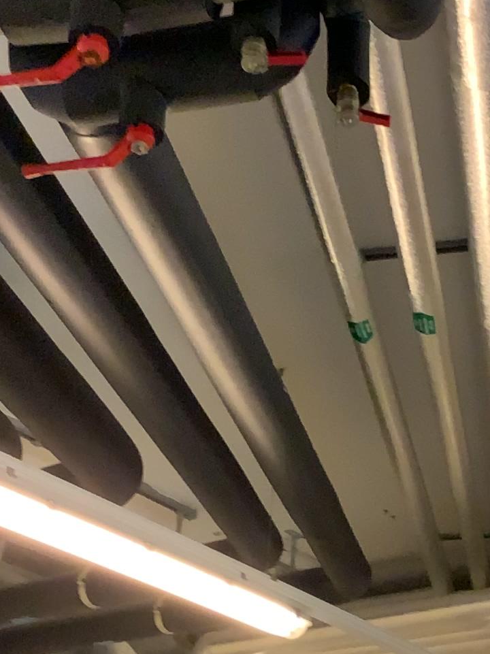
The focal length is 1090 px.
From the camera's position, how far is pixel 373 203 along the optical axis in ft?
8.21

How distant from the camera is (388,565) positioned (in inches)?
168

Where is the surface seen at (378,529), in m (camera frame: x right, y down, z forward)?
(0.52, 0.80, 4.26)

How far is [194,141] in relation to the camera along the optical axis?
2.63 m

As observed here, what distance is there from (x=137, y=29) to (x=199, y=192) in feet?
4.29

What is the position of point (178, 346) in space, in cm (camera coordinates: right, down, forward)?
(-15, 4, 242)

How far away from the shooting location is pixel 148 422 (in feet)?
8.76

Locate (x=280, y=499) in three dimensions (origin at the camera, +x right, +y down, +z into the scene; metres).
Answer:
(0.10, 0.50, 3.14)

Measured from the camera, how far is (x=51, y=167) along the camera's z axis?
1916 mm

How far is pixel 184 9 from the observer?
54.8 inches

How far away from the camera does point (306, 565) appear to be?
3.58m

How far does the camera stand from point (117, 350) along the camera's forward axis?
2.48 metres

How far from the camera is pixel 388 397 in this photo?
3599 millimetres
